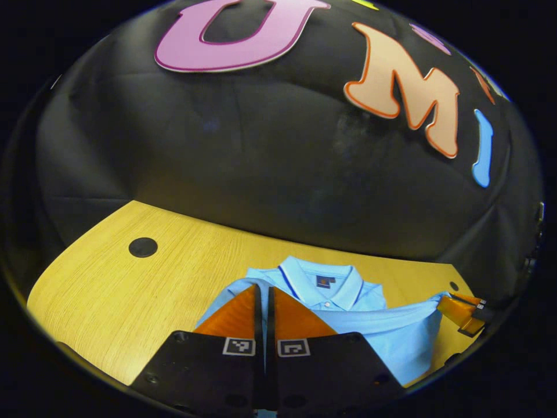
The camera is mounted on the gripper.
Report the depth value at the collar at x=323, y=284. (in meters) Answer in a sentence. If it isn't there, say "can't see it".
Answer:
Measured from the camera, the collar at x=323, y=284 is 0.256 metres away.
How far does the surface at x=343, y=121 lie from the point of view of this shot? (in meters) Answer in a sentence.
Answer:
From the viewpoint of this photo, the surface at x=343, y=121 is 0.258 metres away.
How far away from the viewer does the surface at x=421, y=270 sit? (in meters) Answer in a sentence.
Answer:
The camera sees the surface at x=421, y=270 at a depth of 0.346 metres.
Where in the image can you see the counter? If it isn't there, say "can't see it".
Answer:
x=129, y=302
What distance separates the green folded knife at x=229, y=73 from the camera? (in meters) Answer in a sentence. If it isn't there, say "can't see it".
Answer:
can't see it
